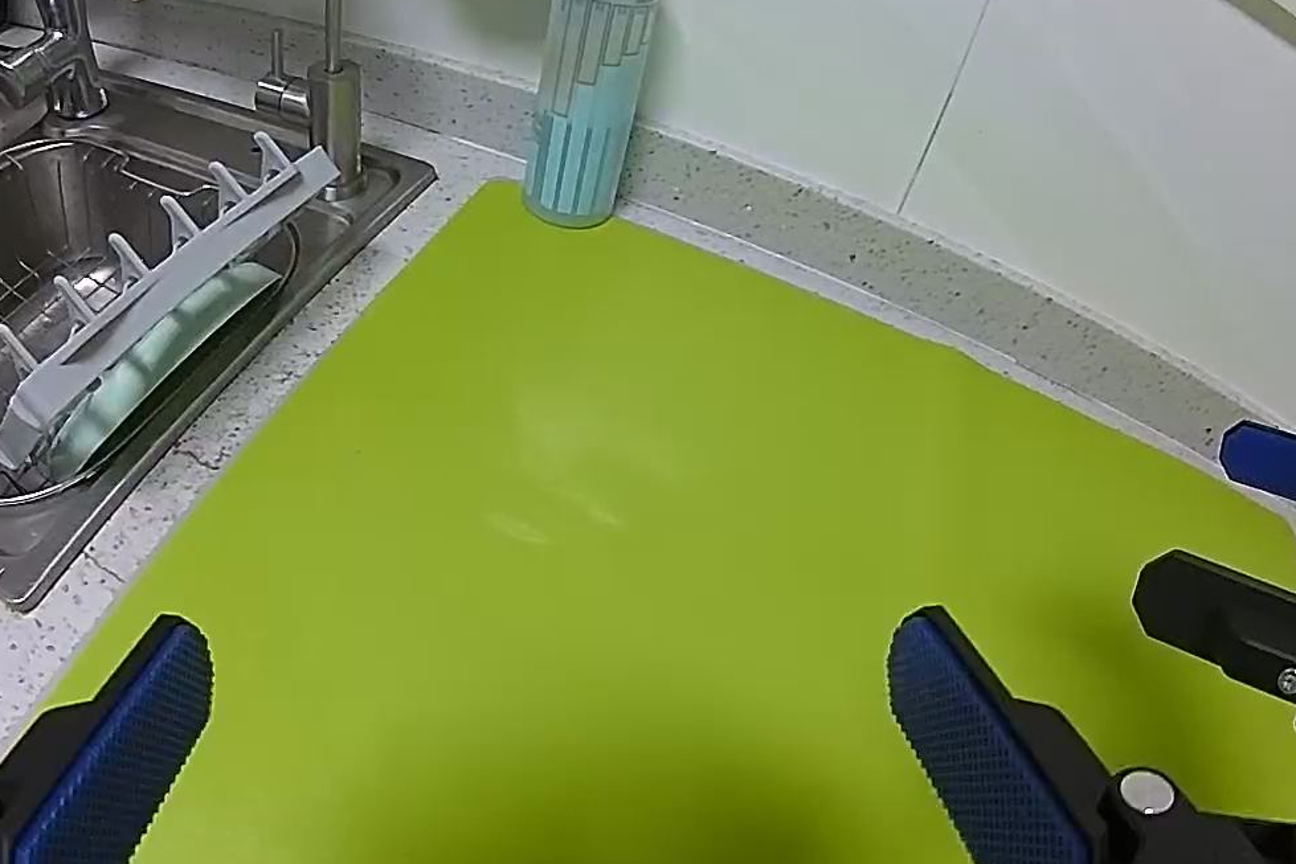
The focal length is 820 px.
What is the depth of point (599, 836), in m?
0.281
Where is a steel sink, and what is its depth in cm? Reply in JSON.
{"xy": [13, 277], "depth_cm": 56.4}
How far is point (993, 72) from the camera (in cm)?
40.8
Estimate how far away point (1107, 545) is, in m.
0.408
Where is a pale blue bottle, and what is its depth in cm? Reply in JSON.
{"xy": [591, 80], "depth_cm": 45.5}
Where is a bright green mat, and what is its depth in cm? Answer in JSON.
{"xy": [677, 463], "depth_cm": 41.2}
